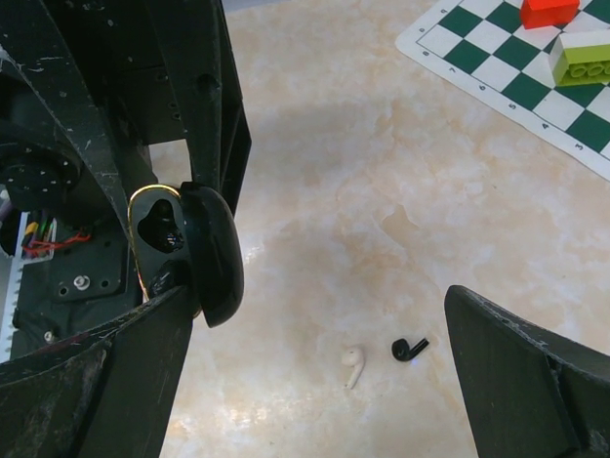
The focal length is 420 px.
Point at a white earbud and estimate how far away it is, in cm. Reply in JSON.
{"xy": [354, 355], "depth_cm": 33.7}
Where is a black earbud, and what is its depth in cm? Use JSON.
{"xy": [406, 353], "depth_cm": 33.5}
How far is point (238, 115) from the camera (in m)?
0.195
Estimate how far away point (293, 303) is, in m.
0.370
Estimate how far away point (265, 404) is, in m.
0.340
